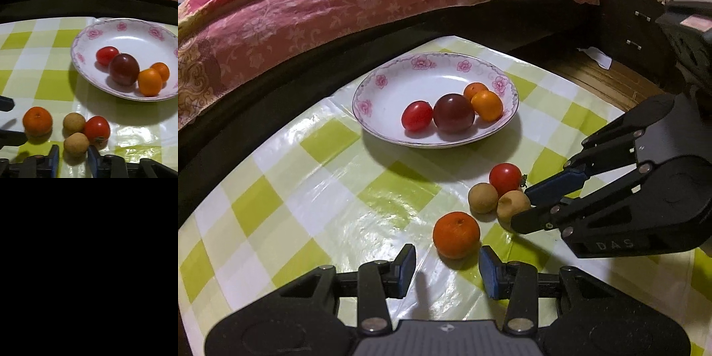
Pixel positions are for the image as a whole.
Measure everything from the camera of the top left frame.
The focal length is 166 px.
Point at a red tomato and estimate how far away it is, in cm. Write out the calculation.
Position in the image: (97, 130)
Edge pixels: (83, 132), (109, 126)
Size in pixels = sqrt((109 - 83)^2 + (132 - 126)^2) = 27 px
Actual size: about 2.9 cm
Depth = focal length * actual size / size in pixels = 166 * 2.9 / 27 = 17.8 cm
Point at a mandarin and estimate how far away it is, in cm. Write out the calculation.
Position in the image: (37, 121)
Edge pixels: (32, 107), (43, 135)
Size in pixels = sqrt((43 - 32)^2 + (135 - 107)^2) = 30 px
Actual size: about 3.4 cm
Depth = focal length * actual size / size in pixels = 166 * 3.4 / 30 = 18.8 cm
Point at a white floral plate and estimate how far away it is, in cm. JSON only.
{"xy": [140, 27], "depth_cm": 25.7}
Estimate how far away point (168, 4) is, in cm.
25.7
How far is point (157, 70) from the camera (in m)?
0.19
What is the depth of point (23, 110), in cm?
21.7
